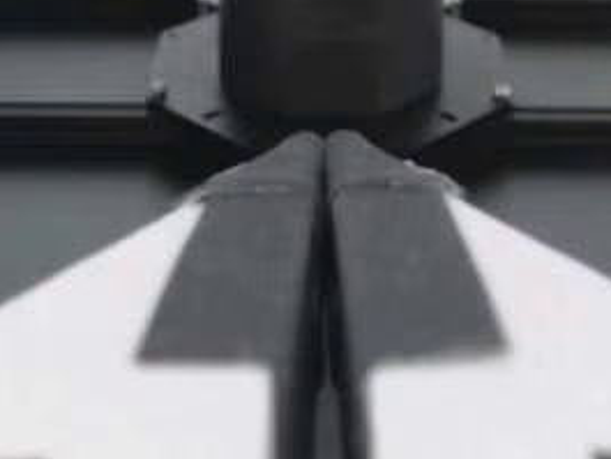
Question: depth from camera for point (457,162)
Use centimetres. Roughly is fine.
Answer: 72

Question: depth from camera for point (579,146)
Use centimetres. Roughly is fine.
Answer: 75

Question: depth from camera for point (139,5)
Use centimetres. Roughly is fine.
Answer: 89

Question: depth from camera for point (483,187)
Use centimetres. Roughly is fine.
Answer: 72

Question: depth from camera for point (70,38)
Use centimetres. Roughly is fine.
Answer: 88

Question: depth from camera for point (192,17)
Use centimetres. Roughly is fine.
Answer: 89

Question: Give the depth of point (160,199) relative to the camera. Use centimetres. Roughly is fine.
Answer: 71

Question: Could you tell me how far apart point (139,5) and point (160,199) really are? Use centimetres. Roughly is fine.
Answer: 22

